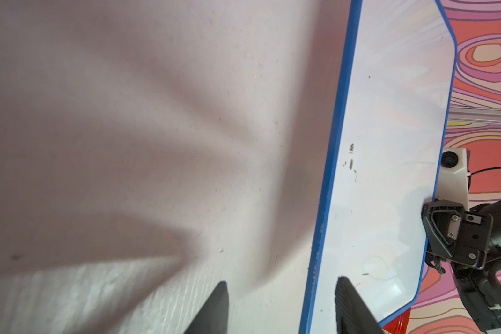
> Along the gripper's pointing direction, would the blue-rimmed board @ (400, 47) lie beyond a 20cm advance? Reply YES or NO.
NO
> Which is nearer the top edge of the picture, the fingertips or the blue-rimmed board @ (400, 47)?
the blue-rimmed board @ (400, 47)
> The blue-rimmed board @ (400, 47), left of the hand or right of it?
right
